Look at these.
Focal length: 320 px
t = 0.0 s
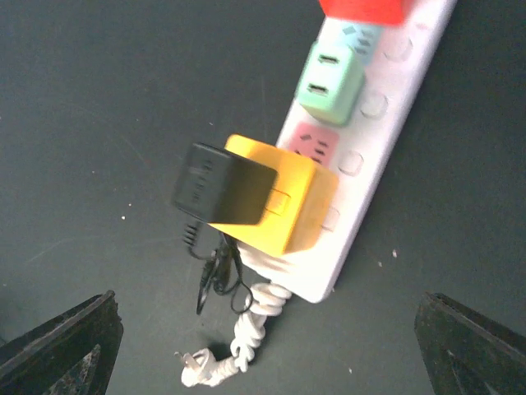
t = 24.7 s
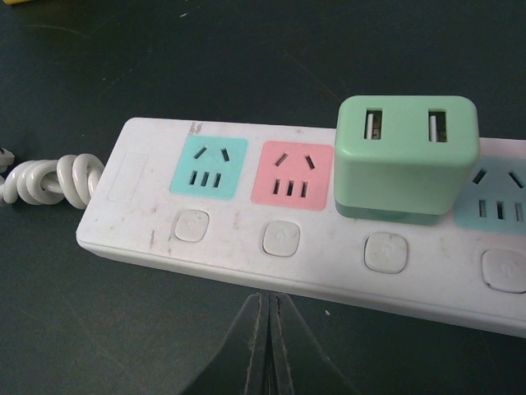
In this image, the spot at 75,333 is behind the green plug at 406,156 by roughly 7.3 cm.
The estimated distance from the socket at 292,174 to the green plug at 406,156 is 6.0 cm.
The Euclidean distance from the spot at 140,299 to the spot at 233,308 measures 5.1 cm.
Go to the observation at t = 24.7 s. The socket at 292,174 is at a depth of 14.6 cm.
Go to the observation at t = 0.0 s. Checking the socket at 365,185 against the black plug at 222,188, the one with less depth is the black plug.
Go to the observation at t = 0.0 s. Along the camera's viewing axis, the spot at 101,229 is 38.2 cm out.
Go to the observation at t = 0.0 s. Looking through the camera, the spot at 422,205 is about 23.0 cm away.
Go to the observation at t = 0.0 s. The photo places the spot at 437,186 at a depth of 22.6 cm.
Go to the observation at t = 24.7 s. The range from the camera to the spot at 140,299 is 16.7 cm.
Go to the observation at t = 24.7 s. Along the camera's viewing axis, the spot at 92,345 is 16.1 cm out.
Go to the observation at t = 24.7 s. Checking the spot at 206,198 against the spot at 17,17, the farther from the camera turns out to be the spot at 17,17.
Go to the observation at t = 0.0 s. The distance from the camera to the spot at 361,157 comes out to 22.2 cm.
